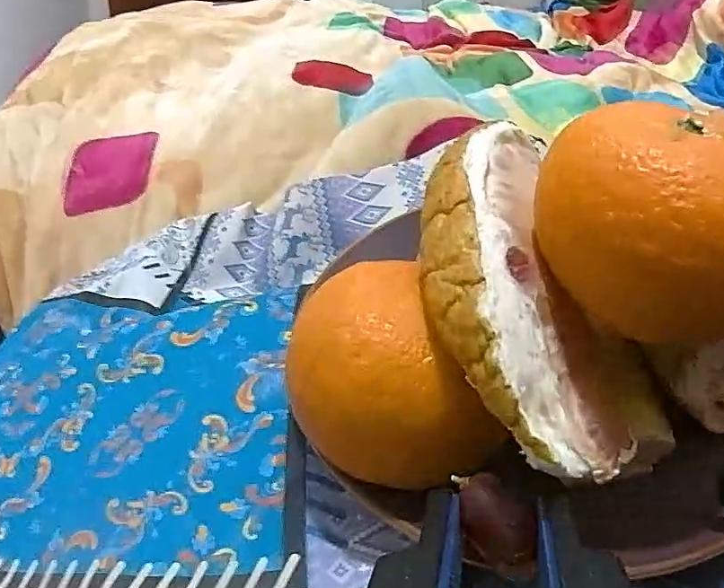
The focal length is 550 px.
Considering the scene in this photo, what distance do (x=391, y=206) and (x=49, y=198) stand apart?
326mm

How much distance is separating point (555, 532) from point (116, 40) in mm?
687

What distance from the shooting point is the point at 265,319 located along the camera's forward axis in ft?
0.745

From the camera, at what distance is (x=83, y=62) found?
0.539 meters

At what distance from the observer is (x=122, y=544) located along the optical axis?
0.513ft

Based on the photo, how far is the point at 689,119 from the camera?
10.1 cm

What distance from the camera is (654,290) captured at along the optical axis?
96 mm

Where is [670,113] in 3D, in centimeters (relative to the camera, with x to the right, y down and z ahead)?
(6.4, -4.2, 10.3)

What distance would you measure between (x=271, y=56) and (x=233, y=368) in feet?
1.557

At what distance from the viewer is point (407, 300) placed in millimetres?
133

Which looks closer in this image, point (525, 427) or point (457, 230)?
point (525, 427)

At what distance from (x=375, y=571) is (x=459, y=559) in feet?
0.059

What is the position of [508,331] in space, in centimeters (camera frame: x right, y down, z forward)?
(2.8, 0.7, 10.4)

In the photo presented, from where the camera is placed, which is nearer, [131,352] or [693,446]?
[693,446]

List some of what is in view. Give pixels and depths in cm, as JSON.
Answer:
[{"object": "dark brown plate", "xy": [667, 552], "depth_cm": 11.2}, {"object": "colourful quilt", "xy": [250, 85], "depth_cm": 49.4}, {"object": "small dark red fruit", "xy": [497, 521], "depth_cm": 11.1}]

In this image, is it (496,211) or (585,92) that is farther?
(585,92)

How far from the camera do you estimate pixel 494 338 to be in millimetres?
102

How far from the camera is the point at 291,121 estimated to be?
453 millimetres
